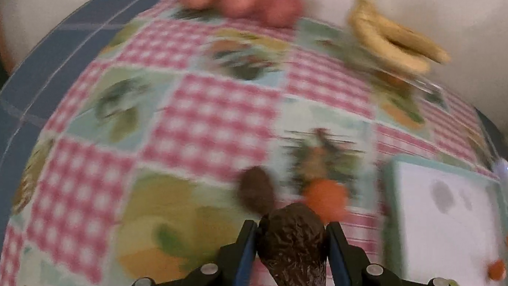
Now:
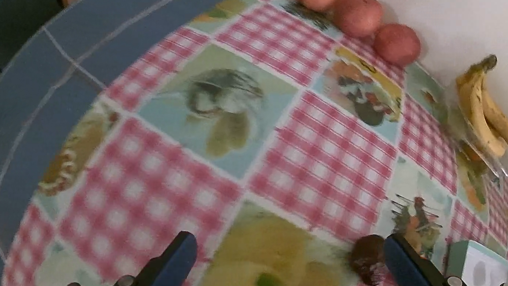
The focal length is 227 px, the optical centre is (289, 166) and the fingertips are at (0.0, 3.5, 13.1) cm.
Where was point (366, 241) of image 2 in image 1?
[248, 175]
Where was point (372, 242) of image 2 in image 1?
[252, 173]
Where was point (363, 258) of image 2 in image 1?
[248, 190]
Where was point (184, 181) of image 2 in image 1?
[96, 168]
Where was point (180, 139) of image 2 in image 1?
[93, 139]
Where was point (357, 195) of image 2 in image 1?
[241, 140]
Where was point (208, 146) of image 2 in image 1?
[111, 137]
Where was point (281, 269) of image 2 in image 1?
[175, 218]
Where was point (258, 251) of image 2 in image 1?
[153, 206]
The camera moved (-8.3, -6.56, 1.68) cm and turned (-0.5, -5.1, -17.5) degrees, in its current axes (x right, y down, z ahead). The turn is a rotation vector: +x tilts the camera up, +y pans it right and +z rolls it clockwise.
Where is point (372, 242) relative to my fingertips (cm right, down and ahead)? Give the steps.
In image 1: (252, 173)
Lens distortion: too large to triangulate
Depth ≈ 16.6 cm
Right of the camera ≈ 6.7 cm
Down from the camera ≈ 6.1 cm
Offset = (right, down, depth) - fingertips = (6.7, 6.1, 16.6) - (0.0, 3.5, 13.1) = (6.7, 2.6, 3.5) cm
Between the fingers? no
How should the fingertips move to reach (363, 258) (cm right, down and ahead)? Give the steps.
In image 1: (248, 190)
Lens distortion: too large to triangulate
Depth ≈ 16.1 cm
Right of the camera ≈ 5.9 cm
Down from the camera ≈ 7.2 cm
Offset = (right, down, depth) - fingertips = (5.9, 7.2, 16.1) - (0.0, 3.5, 13.1) = (5.9, 3.7, 3.0) cm
Between the fingers? no
